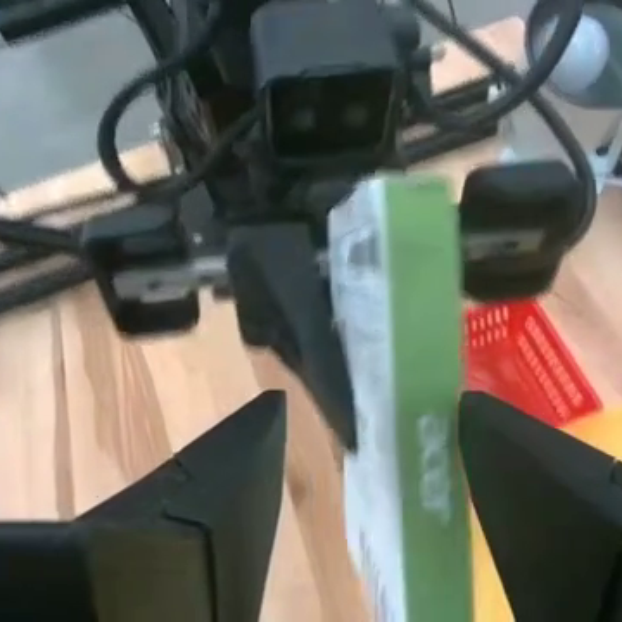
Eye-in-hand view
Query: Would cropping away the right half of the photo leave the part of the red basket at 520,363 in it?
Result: No
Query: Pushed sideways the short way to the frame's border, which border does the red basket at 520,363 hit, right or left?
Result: Right
